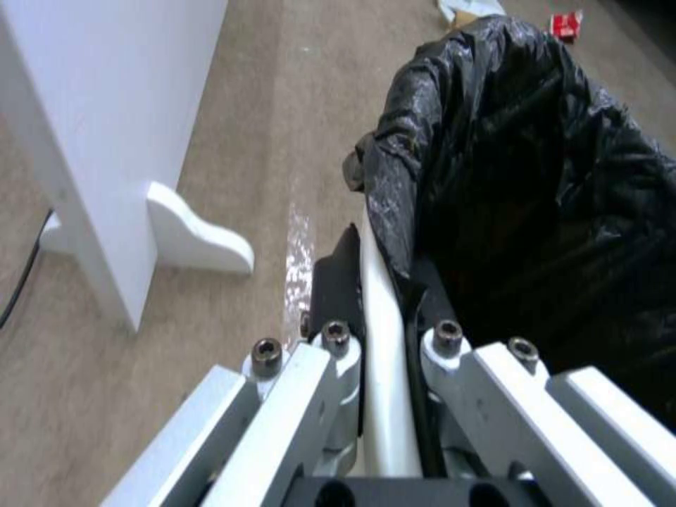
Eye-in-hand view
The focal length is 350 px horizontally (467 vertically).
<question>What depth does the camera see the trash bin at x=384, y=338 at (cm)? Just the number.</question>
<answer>10.1</answer>
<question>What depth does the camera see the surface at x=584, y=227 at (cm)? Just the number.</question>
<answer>18.9</answer>
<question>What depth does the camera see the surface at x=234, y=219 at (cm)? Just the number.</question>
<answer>56.6</answer>
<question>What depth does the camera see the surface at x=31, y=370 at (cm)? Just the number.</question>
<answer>40.4</answer>
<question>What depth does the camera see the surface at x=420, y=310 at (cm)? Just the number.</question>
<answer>10.2</answer>
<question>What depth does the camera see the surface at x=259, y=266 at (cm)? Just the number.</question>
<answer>53.2</answer>
